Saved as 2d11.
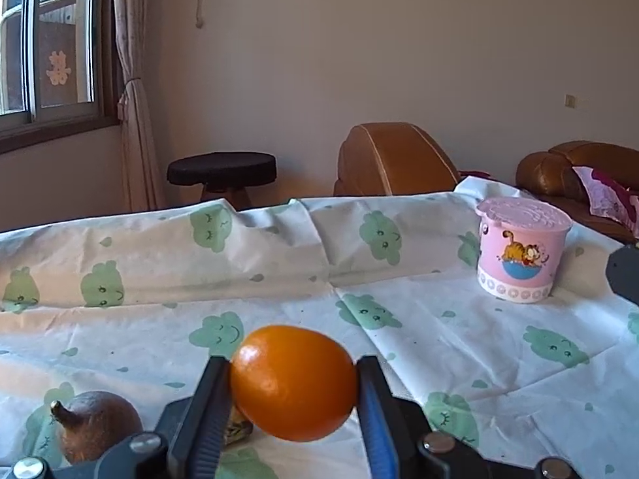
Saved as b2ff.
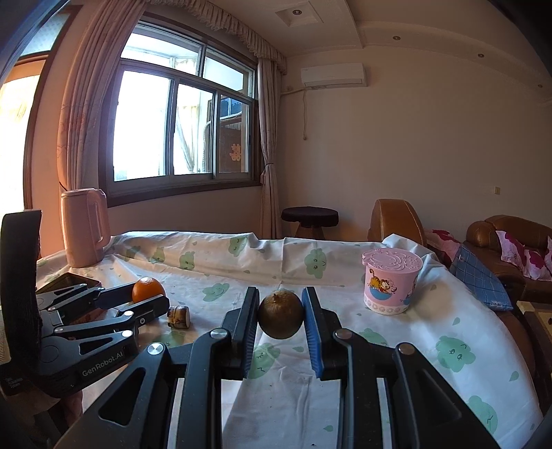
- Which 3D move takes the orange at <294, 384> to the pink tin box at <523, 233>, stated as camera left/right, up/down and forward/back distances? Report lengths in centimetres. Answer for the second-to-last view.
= 21.1 to the right, 6.1 up, 21.9 forward
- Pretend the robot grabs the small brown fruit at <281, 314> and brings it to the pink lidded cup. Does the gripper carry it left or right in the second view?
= right
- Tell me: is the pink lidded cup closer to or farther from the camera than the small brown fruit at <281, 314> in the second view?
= farther
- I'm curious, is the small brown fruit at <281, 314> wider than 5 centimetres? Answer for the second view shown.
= No
